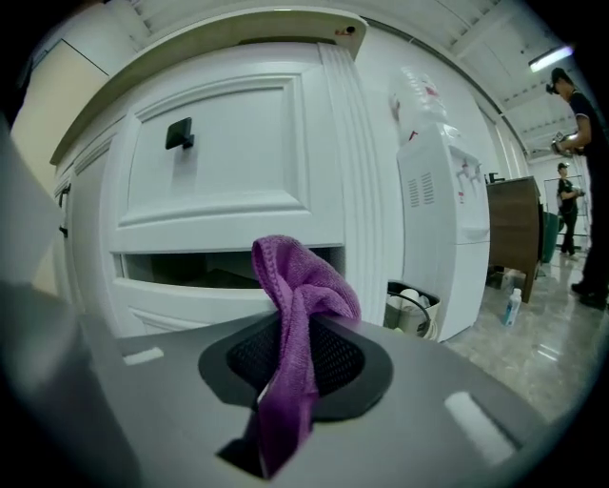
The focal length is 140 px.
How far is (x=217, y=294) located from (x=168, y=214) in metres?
0.092

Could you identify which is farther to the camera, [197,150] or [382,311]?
[382,311]

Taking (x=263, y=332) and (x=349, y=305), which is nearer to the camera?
(x=263, y=332)

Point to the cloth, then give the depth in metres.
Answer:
(297, 285), 0.102 metres

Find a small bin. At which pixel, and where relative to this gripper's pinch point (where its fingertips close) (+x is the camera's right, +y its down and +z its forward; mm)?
(415,310), offset (305, 130, 195)

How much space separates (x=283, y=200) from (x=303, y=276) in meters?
0.065

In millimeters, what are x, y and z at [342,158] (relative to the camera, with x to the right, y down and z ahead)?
(37, -77, 122)

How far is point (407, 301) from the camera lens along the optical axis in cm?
34.8

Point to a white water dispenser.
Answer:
(443, 220)

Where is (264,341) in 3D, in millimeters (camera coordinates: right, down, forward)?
(-23, 61, 75)

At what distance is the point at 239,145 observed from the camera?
0.379 feet

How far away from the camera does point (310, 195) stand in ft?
0.397

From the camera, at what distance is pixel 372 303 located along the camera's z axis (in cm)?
14.0

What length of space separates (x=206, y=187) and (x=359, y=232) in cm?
15.0

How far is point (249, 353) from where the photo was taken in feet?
0.210

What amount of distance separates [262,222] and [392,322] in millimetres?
429

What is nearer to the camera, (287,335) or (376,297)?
(287,335)

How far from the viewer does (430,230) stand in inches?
16.84

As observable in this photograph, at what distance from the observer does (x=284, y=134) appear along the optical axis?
0.116 meters

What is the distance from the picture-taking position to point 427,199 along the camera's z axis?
0.429 m
